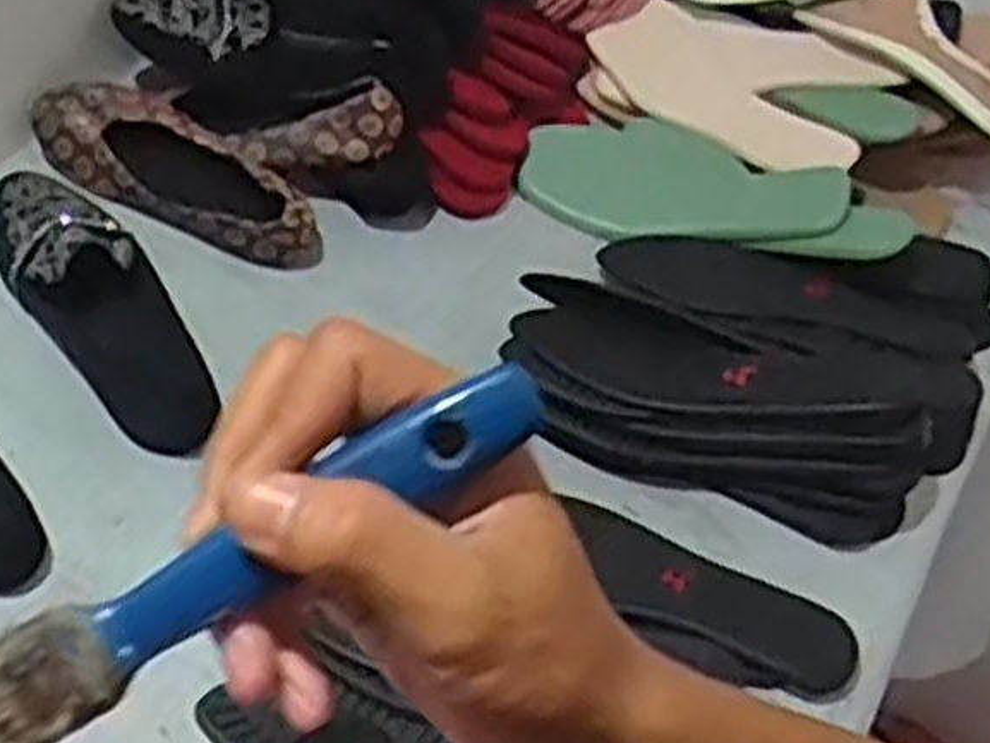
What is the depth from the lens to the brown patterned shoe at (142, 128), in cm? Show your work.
Opposite edges: (30, 109), (321, 236)
Real size across the line of sight ≈ 22.7 cm
Size in pixels = √((321 - 30)² + (236 - 109)²) = 318 px
Focal length ≈ 1340 px
Depth = focal length · real size / size in pixels = 1340 · 22.7 / 318 = 95.7 cm
